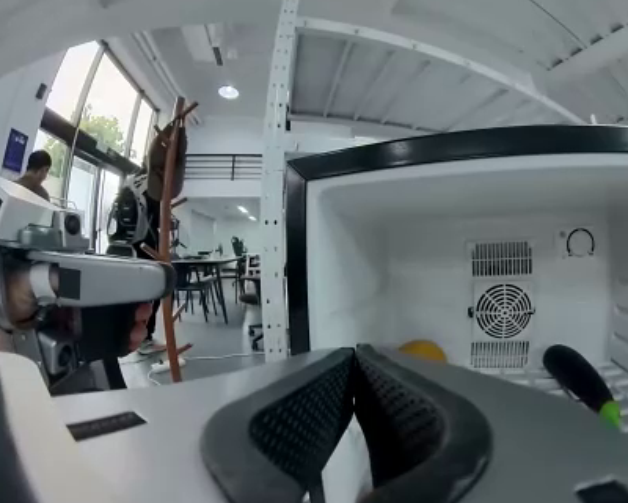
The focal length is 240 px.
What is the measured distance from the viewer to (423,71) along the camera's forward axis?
704 millimetres

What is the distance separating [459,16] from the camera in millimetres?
1055

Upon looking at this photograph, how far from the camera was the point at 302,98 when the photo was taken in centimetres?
96.7

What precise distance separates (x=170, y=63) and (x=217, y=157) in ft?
9.059

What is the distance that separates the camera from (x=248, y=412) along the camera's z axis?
6.3 cm

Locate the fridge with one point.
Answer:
[372,217]

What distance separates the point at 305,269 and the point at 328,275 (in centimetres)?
2.5

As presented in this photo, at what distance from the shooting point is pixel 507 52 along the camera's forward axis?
1.186m

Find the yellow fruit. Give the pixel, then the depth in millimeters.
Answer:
(421, 349), 316 millimeters

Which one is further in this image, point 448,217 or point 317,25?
point 317,25

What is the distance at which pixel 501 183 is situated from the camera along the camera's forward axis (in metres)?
0.135

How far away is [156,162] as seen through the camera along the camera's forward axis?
723 mm

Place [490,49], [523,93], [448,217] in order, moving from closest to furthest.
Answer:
[448,217] < [523,93] < [490,49]

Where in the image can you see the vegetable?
[580,381]

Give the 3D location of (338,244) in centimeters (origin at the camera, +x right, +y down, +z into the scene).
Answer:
(2.2, -0.6, 21.8)

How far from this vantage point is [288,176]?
0.198 meters

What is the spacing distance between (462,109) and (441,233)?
41.67 inches

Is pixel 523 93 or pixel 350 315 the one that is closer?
pixel 350 315

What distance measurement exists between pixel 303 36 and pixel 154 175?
0.661 metres

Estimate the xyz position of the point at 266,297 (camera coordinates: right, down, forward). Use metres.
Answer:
(-0.113, 0.109, 0.562)
